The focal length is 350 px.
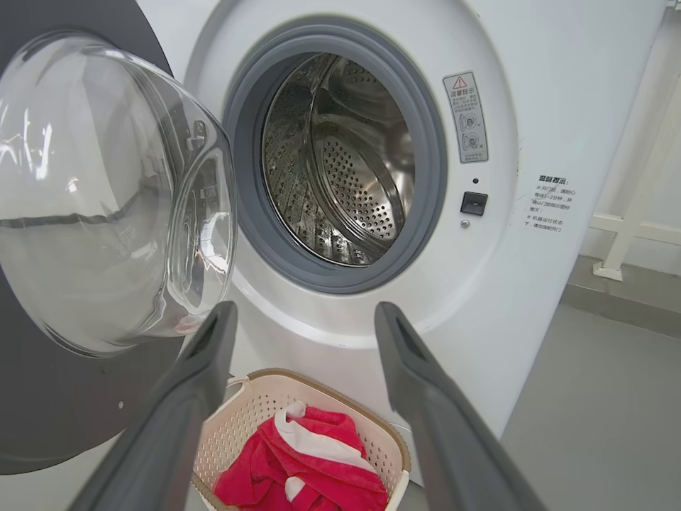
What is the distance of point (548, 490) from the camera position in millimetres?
581

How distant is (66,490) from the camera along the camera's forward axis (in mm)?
485

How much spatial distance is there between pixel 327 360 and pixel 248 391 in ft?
0.510

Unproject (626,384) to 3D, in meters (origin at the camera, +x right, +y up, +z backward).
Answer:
(0.641, -0.291, -0.831)

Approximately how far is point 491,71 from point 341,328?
360 millimetres

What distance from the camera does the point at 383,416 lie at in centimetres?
52.2

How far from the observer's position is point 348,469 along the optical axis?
0.463 m

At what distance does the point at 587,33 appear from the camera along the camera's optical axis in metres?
0.283

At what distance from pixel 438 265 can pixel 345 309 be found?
6.15 inches

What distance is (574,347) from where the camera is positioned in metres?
0.941

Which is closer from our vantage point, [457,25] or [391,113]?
[457,25]

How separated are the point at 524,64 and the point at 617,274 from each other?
1.077 meters

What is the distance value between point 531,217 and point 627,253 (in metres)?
1.160

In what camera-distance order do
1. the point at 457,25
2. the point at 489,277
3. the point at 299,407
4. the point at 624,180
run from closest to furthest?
the point at 457,25 → the point at 489,277 → the point at 299,407 → the point at 624,180

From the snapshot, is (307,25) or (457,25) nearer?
(457,25)

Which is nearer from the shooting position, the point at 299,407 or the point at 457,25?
the point at 457,25

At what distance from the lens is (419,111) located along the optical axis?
1.231 feet

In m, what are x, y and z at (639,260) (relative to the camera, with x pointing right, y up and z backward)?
(0.953, -0.017, -1.223)

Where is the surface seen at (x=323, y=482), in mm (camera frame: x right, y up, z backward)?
(-23, -312, -454)

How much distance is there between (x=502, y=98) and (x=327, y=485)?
493 millimetres

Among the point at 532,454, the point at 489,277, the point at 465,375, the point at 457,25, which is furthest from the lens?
the point at 532,454

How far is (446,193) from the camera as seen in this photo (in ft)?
1.293

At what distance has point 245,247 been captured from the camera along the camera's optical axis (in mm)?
576
